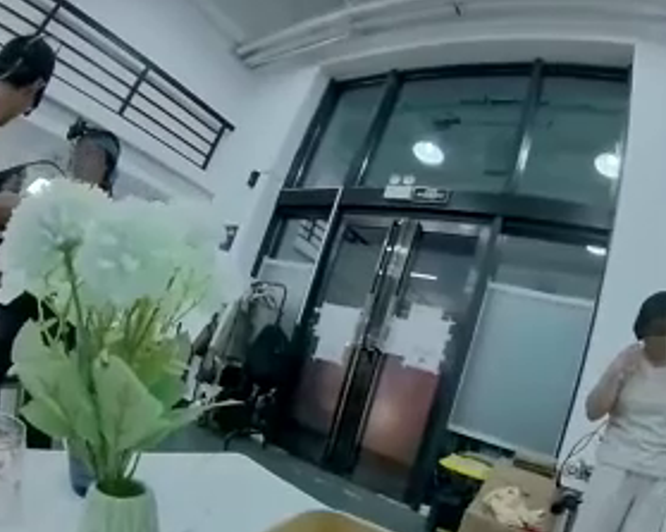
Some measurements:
camera to point (590,146) distance pls
(in cm) Return JSON. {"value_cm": 286}
Relative to the camera, is point (423,306) farther off than point (366,237)? Return JSON. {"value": false}
How far is point (564,347) from where the picture was taken in cm? Return JSON. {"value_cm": 232}
